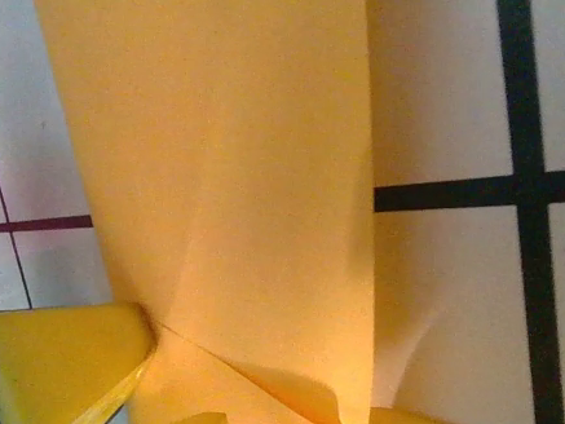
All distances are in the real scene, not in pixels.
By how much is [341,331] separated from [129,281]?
0.068 meters

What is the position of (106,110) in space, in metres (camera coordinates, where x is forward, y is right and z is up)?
(0.120, -0.041, 0.023)

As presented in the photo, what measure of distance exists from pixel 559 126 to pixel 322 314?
0.046 m

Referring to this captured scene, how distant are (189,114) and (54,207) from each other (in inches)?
3.63

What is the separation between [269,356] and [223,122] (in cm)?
4.5

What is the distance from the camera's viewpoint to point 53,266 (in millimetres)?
182

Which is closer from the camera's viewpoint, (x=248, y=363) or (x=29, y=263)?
(x=248, y=363)

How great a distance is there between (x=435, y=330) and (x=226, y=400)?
0.174 ft

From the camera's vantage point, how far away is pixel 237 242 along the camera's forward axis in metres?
0.097

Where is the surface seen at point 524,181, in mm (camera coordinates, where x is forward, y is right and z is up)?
(65, 31, 4)

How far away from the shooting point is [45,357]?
11.1 cm

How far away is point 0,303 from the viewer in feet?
0.781

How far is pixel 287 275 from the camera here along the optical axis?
9.0 cm

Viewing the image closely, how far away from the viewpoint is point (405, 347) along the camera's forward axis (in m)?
0.083

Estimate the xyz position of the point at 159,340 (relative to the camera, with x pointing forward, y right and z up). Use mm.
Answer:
(127, -31, -33)

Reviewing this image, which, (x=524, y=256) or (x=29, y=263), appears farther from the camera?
(x=29, y=263)

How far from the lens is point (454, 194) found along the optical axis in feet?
0.236

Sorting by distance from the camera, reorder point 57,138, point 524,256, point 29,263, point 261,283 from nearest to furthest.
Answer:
point 524,256 < point 261,283 < point 57,138 < point 29,263

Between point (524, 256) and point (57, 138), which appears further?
point (57, 138)

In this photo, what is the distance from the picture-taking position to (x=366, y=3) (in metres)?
0.076

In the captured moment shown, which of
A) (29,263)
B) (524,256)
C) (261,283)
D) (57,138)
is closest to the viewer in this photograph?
(524,256)

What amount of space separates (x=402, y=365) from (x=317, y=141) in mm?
39

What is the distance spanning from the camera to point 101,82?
11.9 cm
